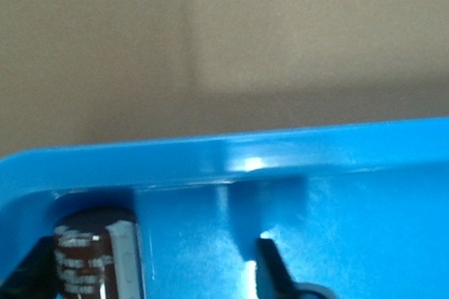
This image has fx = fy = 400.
1. how far is the electrolytic capacitor at 97,286 off the gripper centerline, left or right (centimetres)? Positive means right.
-1.6
